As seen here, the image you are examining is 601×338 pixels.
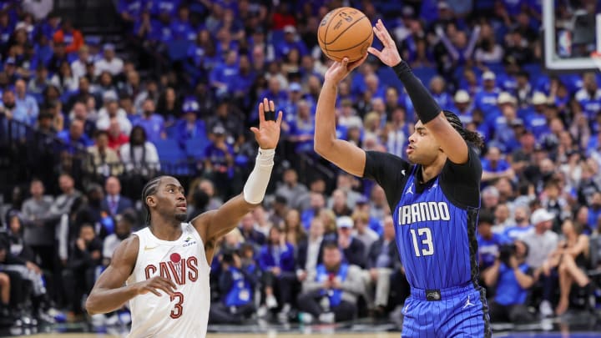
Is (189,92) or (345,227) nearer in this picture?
(345,227)

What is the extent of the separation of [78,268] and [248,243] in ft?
8.83

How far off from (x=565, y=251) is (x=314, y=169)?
5.07m

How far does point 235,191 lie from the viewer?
17.0 metres

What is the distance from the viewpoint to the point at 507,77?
65.4ft

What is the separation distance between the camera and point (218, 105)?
64.8 feet

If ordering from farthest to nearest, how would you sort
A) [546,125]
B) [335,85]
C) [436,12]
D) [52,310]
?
[436,12], [546,125], [52,310], [335,85]

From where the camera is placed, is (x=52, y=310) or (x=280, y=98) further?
(x=280, y=98)

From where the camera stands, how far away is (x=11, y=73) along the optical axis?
19156mm

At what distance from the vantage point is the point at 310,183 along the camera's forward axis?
17.5 metres

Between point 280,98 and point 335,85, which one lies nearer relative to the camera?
point 335,85

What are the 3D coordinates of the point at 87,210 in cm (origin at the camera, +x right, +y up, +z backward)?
(-341, -67, -1578)

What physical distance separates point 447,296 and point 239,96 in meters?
14.5

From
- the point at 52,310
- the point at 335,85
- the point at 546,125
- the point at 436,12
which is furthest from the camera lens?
the point at 436,12

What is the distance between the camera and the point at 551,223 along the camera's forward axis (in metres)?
14.4

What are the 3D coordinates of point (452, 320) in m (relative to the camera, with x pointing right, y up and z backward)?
(0.89, -0.89, -5.79)

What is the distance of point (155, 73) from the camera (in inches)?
835

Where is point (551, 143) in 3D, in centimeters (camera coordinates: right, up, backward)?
(441, 44, -1734)

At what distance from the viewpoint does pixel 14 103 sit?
59.7 ft

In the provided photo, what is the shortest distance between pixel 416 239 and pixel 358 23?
154 centimetres

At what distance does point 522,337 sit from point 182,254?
279 inches

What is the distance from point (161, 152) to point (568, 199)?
7.32 m

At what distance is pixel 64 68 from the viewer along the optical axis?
1961 centimetres
